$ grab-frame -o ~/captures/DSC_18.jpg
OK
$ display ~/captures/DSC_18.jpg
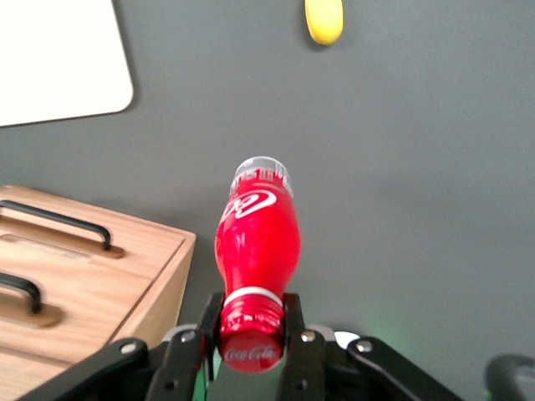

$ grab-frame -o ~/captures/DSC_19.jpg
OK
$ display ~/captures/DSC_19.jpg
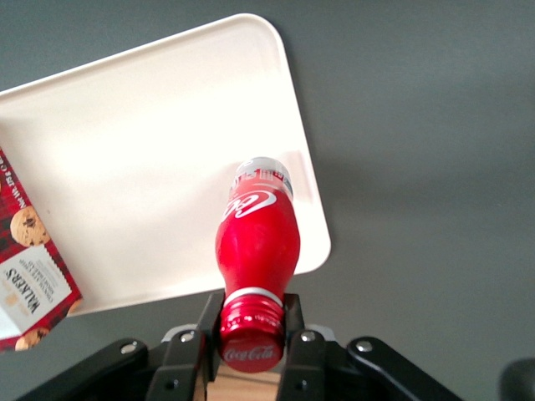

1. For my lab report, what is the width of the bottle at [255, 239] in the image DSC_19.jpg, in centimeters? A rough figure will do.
4
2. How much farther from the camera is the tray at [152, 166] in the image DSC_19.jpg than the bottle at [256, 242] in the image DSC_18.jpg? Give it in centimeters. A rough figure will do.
19
